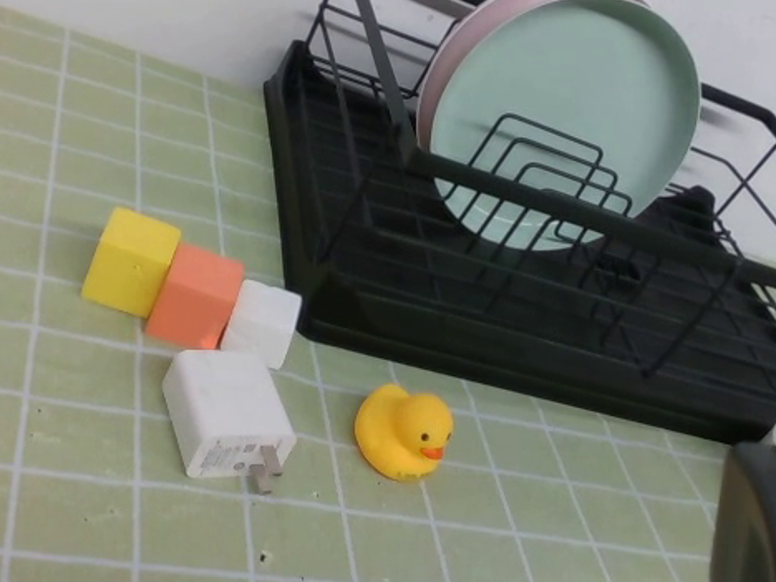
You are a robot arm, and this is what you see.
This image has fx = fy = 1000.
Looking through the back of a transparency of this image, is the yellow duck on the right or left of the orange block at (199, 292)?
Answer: Left.
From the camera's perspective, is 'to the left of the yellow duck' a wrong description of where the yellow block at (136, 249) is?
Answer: No.
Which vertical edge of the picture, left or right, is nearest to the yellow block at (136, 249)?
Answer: Left.
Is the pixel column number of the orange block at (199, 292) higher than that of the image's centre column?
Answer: No.
